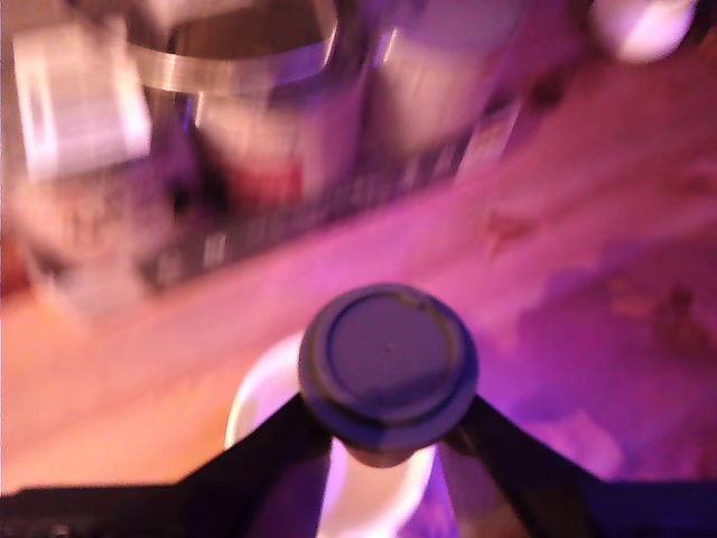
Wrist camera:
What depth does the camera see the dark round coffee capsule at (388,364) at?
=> 9.0 centimetres
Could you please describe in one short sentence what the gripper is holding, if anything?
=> The gripper is holding a small, dark capsule-like object between its two black fingers.
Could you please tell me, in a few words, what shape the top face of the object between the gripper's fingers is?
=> Round, like a disc.
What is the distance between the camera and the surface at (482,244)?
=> 35.1 centimetres
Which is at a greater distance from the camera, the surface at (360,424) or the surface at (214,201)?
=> the surface at (214,201)
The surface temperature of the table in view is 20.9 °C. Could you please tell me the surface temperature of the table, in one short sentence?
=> The surface temperature of the table is 20.9 °C.
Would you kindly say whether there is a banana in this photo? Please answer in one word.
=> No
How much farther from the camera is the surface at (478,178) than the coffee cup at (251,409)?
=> 17.3 centimetres
